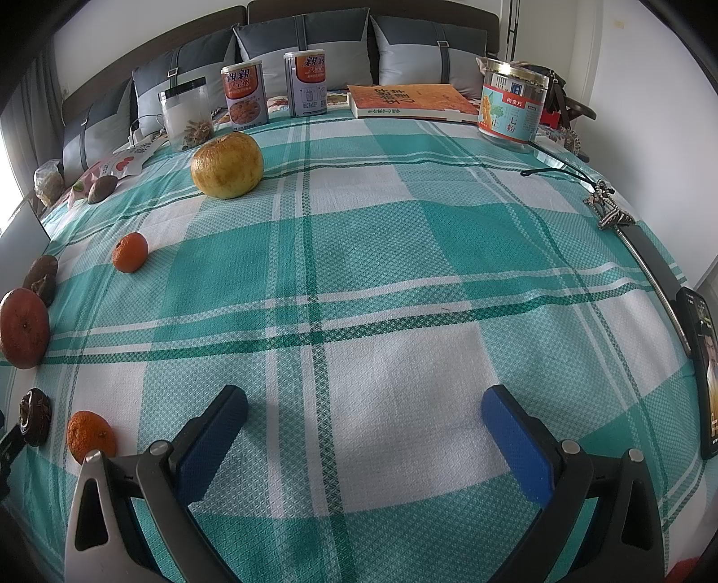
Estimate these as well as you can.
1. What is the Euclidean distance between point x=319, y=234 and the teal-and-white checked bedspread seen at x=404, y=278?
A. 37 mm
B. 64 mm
B. 64 mm
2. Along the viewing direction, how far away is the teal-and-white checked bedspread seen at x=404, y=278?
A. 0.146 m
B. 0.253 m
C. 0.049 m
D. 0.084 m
A. 0.146 m
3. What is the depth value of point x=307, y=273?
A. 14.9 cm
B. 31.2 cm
A. 14.9 cm
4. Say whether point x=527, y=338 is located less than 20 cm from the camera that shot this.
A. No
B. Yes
B. Yes
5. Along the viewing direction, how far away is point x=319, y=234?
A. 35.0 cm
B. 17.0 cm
B. 17.0 cm
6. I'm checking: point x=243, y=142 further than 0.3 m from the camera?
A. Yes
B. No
B. No
